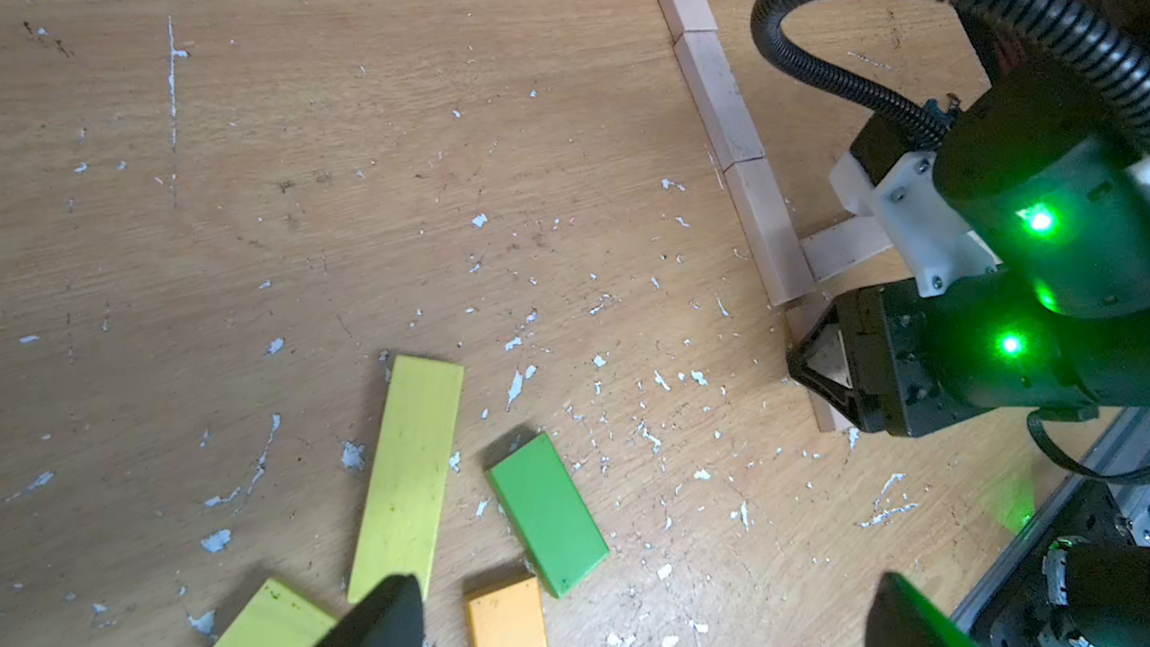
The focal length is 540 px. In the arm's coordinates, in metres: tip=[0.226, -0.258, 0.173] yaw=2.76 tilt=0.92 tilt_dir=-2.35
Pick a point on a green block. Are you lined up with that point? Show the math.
Green block: at (531, 482)
Spot straight below the gripper: (459, 549)
Offset right in the image: about 0.024 m
Offset up in the image: about 0.025 m
Image right, in the arm's axes = (cos(yaw), sin(yaw)) = (cos(2.76), sin(2.76)) = (-0.928, 0.372)
Image up, in the arm's axes = (-sin(yaw), cos(yaw)) = (-0.372, -0.928)
Move = offset right * image right + offset up * image up = 0.024 * (-0.928, 0.372) + 0.025 * (-0.372, -0.928) = (-0.032, -0.014) m
Goal = tip + move = (0.226, -0.258) + (-0.032, -0.014) = (0.194, -0.272) m
Distance to move = sqrt((-0.032)^2 + (-0.014)^2) = 0.035 m
Lined up (within 0.02 m)? 0.035 >= 0.02, so no
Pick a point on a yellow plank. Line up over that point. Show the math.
Yellow plank: at (398, 533)
Spot straight below the gripper: (459, 549)
Offset right in the image: about -0.028 m
Offset up in the image: about 0.007 m
Image right, in the arm's axes = (cos(yaw), sin(yaw)) = (cos(2.76), sin(2.76)) = (-0.928, 0.372)
Image up, in the arm's axes = (-sin(yaw), cos(yaw)) = (-0.372, -0.928)
Move = offset right * image right + offset up * image up = -0.028 * (-0.928, 0.372) + 0.007 * (-0.372, -0.928) = (0.023, -0.017) m
Goal = tip + move = (0.226, -0.258) + (0.023, -0.017) = (0.249, -0.275) m
Distance to move = sqrt(0.023^2 + (-0.017)^2) = 0.029 m
Lined up before the move (within 0.02 m)? 0.029 >= 0.02, so no
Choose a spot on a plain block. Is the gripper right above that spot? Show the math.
Plain block: at (702, 56)
Spot straight below the gripper: (459, 549)
Offset right in the image: about 0.124 m
Offset up in the image: about 0.280 m
Image right, in the arm's axes = (cos(yaw), sin(yaw)) = (cos(2.76), sin(2.76)) = (-0.928, 0.372)
Image up, in the arm's axes = (-sin(yaw), cos(yaw)) = (-0.372, -0.928)
Move = offset right * image right + offset up * image up = 0.124 * (-0.928, 0.372) + 0.280 * (-0.372, -0.928) = (-0.219, -0.214) m
Goal = tip + move = (0.226, -0.258) + (-0.219, -0.214) = (0.007, -0.472) m
Distance to move = sqrt((-0.219)^2 + (-0.214)^2) = 0.306 m
Lined up (within 0.02 m)? 0.306 >= 0.02, so no
